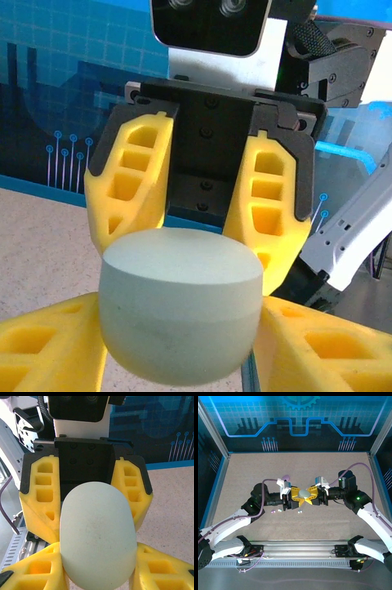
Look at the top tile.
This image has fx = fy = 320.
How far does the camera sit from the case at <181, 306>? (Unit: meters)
Approximately 0.06 m
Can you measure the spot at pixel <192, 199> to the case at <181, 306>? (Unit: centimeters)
Approximately 12 cm
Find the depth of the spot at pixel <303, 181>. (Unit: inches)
Approximately 5 in
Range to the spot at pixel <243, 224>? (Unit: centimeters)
Approximately 10 cm
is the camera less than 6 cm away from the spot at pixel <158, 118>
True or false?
False
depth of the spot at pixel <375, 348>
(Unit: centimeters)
Approximately 6 cm
